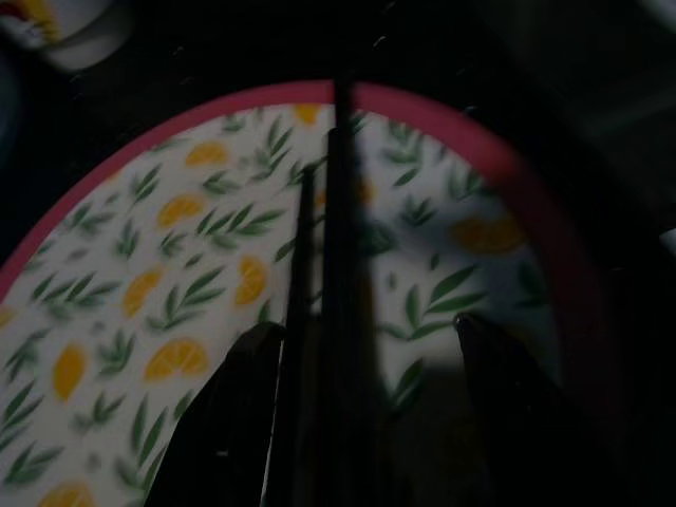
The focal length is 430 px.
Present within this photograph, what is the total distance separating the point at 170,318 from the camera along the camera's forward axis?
0.485 feet

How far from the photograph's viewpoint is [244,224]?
15.8 cm

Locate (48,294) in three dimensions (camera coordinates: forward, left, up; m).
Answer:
(0.164, 0.115, -0.016)

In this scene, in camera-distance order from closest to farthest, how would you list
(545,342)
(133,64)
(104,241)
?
(545,342), (104,241), (133,64)

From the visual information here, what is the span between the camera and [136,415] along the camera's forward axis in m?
0.13

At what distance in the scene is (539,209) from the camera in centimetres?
12.3

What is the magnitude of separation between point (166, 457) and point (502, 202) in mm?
108

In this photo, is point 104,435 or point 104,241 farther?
point 104,241

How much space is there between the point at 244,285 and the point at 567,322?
0.323ft

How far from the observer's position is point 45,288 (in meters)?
0.17

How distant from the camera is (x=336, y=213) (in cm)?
14.3

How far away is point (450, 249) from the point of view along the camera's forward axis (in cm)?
12.9

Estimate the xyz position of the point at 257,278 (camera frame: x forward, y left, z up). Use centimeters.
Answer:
(14.6, 3.0, -0.9)

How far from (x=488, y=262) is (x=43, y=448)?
0.502 feet

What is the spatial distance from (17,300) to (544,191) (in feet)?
0.63

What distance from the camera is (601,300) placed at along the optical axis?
0.11 meters

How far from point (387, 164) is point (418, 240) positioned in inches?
1.25

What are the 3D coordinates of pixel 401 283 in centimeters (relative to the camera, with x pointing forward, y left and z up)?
(13.1, -1.8, -0.9)

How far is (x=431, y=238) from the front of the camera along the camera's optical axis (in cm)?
13.3

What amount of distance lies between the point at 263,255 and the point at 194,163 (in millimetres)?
58

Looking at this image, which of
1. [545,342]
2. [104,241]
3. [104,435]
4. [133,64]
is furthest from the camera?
[133,64]

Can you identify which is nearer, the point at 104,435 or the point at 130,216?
the point at 104,435

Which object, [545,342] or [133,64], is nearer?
[545,342]
